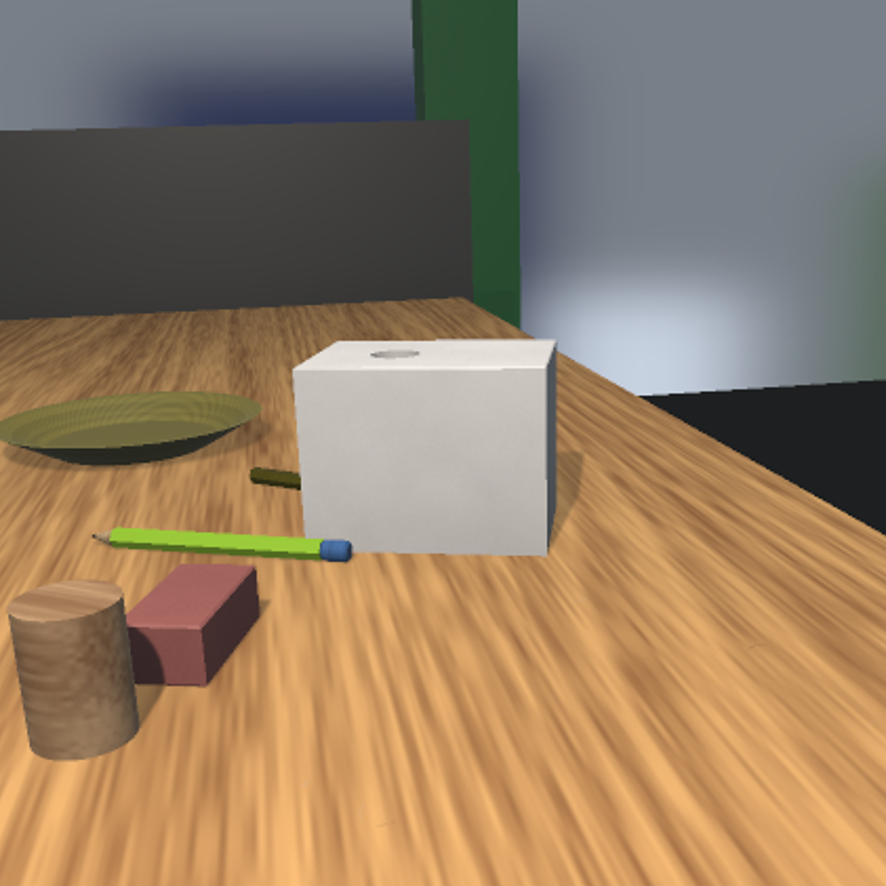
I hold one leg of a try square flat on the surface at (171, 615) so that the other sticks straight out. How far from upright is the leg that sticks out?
1°.
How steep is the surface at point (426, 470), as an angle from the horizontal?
90°.
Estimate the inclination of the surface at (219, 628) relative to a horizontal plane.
89°.
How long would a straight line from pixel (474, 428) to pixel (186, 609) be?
12.6 cm.
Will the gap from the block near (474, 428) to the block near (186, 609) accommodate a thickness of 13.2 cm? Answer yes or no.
No.
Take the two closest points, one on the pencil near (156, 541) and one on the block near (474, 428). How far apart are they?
0.5 cm.
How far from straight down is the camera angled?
76°.
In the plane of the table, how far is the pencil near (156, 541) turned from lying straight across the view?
15°.
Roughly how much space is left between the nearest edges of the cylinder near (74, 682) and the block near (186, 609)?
1.4 cm.
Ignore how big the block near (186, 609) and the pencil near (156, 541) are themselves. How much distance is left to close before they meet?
5.0 cm.
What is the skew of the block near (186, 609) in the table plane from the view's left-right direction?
82°.
